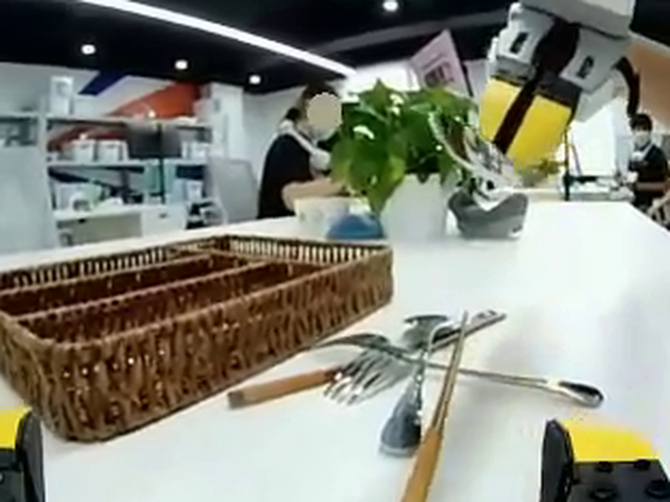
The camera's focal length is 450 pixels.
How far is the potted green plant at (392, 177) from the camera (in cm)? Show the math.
True size ~ 26.8 cm
Opposite edges: (383, 226), (410, 91)
Size in the image = sqrt((410 - 383)**2 + (226 - 91)**2) = 138 px
Distance from the camera = focal length * true size / size in the image = 450 * 26.8 / 138 = 87.4 cm
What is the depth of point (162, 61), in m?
5.151
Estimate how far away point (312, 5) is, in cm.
407.1
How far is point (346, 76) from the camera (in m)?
5.658
